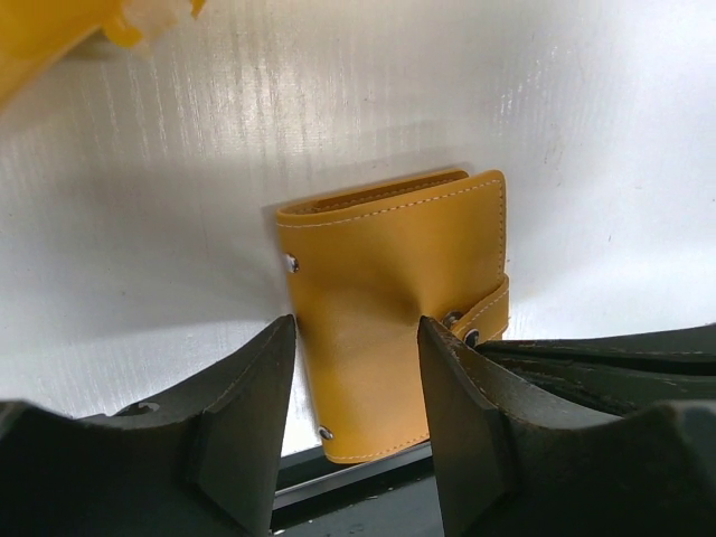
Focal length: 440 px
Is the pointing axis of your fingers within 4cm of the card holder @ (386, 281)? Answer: yes
